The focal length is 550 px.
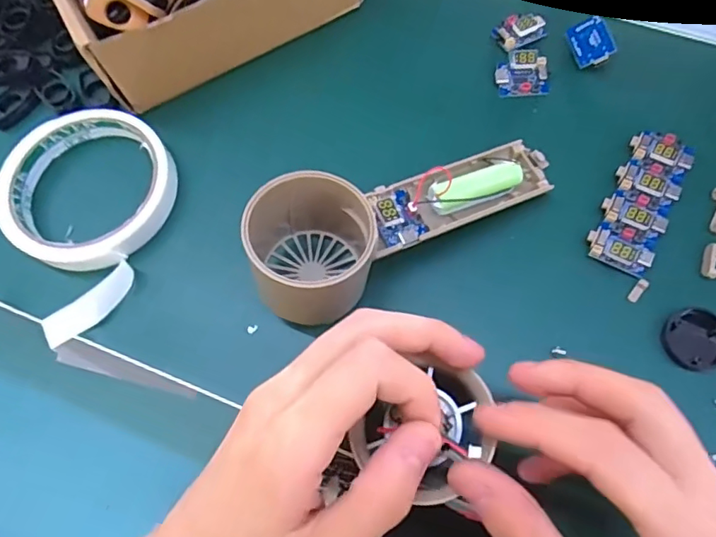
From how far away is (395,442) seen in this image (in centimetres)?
18.8

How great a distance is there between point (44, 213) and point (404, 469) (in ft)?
0.846

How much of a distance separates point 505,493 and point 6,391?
132.6 cm

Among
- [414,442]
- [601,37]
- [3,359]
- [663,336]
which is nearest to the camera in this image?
[414,442]

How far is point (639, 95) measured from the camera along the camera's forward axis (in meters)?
0.307

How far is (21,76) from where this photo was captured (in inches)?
13.73

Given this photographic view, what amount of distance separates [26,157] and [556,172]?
29.7 cm

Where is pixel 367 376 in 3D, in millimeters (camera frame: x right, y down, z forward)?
(3, 36, 182)

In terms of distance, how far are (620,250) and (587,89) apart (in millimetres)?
109

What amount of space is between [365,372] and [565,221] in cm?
16.0

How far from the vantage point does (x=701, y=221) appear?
0.277 metres

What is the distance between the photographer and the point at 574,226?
0.282 m

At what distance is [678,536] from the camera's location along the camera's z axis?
15.5cm

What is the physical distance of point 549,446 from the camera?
0.574ft

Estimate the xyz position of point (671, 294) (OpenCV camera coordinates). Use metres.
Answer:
(0.158, 0.013, 0.266)

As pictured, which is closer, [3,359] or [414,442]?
[414,442]

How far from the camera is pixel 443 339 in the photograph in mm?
207

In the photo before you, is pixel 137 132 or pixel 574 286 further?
pixel 137 132

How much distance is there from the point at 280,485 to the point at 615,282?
194 mm

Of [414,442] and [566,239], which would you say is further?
[566,239]

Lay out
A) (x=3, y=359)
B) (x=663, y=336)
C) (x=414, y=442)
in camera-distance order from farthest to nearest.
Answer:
(x=3, y=359), (x=663, y=336), (x=414, y=442)

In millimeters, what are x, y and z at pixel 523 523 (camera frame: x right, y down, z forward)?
(56, 87, 182)

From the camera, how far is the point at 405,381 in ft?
0.621
